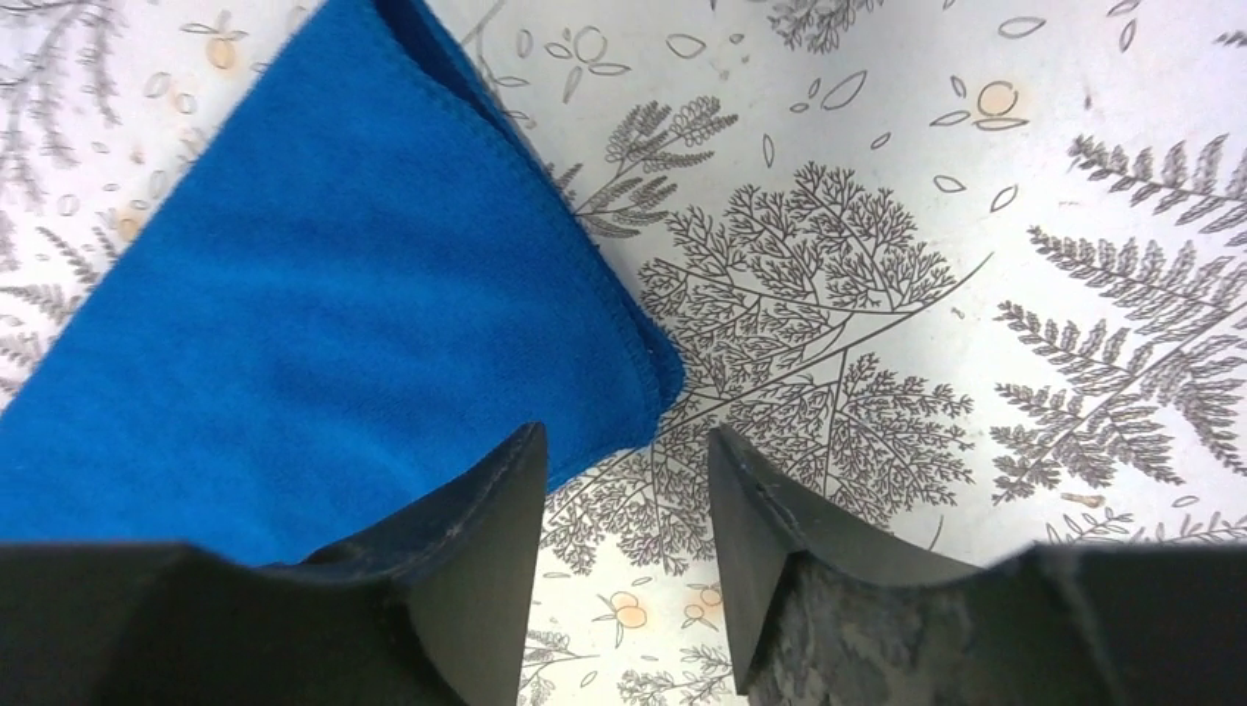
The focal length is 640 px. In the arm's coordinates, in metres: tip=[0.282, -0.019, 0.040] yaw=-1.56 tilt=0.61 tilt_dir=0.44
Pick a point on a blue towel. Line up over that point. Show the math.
Blue towel: at (361, 308)
Going straight down, the gripper lands at: (658, 388)
Gap right in the image ≈ -0.094 m
Gap up in the image ≈ 0.016 m
Image right, in the arm's axes = (cos(yaw), sin(yaw)) = (cos(-1.56), sin(-1.56)) = (0.011, -1.000)
Image up, in the arm's axes = (-sin(yaw), cos(yaw)) = (1.000, 0.011)
Move = gap right × image right + gap up × image up = -0.094 × (0.011, -1.000) + 0.016 × (1.000, 0.011) = (0.015, 0.094) m
New position = tip + move = (0.282, -0.019) + (0.015, 0.094) = (0.297, 0.075) m
Length of the move = √(0.015² + 0.094²) = 0.095 m
Lined up already (within 0.02 m)? 0.095 ≥ 0.02, so no
